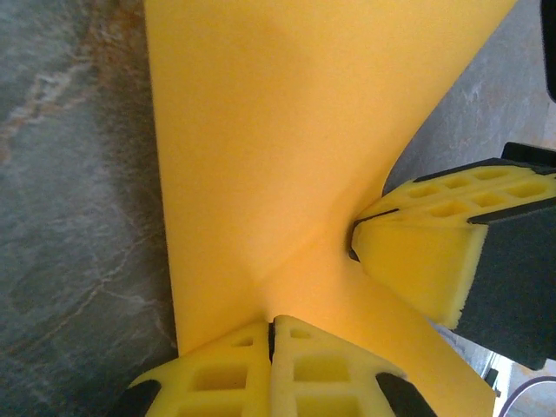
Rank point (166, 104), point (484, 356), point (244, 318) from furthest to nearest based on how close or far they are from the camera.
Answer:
point (484, 356) > point (244, 318) > point (166, 104)

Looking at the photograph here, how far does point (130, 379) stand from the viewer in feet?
0.220

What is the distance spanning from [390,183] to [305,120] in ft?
0.211

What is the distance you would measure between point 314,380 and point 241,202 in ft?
0.135

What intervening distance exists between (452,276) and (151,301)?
0.080 m

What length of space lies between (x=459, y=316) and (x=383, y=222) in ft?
0.114

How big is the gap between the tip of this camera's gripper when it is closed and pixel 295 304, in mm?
11

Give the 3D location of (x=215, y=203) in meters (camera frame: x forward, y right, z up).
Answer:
(0.072, -0.012, 0.001)

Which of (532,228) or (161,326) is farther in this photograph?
(532,228)

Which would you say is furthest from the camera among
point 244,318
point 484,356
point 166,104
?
point 484,356

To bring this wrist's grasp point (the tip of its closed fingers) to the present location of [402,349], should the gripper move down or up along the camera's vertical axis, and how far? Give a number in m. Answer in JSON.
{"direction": "down", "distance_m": 0.033}

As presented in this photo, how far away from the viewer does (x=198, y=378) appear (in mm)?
66

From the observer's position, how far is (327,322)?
115 millimetres

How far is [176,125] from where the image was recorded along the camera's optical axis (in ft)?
0.207

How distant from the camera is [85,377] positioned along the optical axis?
0.060 meters

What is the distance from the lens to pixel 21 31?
46 millimetres

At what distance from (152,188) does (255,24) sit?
3.9cm

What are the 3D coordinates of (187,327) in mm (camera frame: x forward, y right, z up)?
(74, -19, -26)

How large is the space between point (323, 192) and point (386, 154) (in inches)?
1.67

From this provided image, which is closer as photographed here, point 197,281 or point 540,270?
point 197,281

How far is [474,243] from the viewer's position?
0.302ft

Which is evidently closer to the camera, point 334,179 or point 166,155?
point 166,155

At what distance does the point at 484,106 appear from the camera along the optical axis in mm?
221

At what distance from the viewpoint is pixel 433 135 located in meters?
0.163

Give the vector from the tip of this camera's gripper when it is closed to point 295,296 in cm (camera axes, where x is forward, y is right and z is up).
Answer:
(0.7, 0.5, 0.9)

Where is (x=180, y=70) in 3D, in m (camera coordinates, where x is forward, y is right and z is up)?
(0.061, -0.017, 0.025)

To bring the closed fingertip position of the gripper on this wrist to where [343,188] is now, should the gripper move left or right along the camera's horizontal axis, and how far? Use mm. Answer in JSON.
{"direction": "right", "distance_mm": 21}
